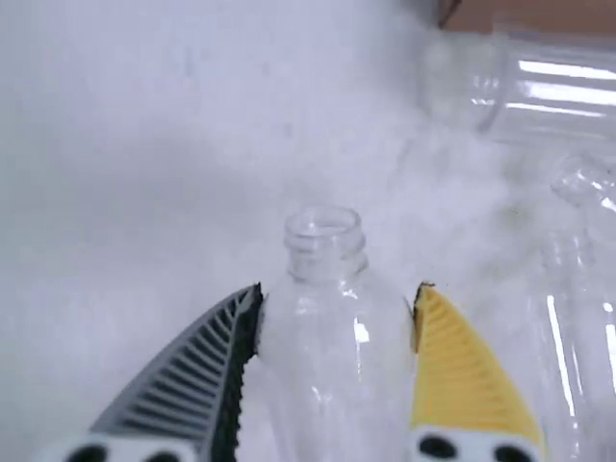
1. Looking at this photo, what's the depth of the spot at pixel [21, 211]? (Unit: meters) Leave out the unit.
0.198
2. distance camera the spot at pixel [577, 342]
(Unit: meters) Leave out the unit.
0.198
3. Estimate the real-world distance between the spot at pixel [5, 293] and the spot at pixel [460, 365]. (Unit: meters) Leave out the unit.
0.204
